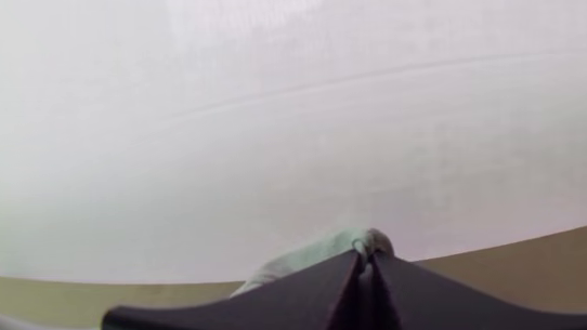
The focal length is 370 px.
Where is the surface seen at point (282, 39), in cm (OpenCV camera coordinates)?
(-1.5, -12.8, 36.6)

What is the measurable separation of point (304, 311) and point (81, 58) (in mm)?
473

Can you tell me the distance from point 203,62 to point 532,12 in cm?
36.0

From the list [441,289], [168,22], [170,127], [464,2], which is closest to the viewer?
[441,289]

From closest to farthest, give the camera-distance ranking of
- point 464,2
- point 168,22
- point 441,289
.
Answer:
point 441,289 → point 464,2 → point 168,22

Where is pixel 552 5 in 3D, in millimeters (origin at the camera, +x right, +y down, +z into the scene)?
(273, -178, 304)

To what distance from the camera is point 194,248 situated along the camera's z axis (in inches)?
18.73

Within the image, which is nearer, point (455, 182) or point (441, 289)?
point (441, 289)

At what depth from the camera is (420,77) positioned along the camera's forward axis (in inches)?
14.11

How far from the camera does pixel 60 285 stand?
0.528m

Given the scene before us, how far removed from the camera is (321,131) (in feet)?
1.298

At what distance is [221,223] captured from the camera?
1.495ft

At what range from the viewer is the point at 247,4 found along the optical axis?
1.174 feet

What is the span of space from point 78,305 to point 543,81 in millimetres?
689

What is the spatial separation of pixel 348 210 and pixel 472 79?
0.202m

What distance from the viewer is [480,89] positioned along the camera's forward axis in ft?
1.156

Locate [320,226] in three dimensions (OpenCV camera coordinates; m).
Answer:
(0.030, 0.073, 0.436)

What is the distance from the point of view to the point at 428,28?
0.339 meters

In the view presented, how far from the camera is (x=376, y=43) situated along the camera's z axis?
1.160ft

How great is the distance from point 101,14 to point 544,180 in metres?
0.574

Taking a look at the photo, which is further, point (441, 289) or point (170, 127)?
point (170, 127)

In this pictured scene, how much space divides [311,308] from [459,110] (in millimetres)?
363
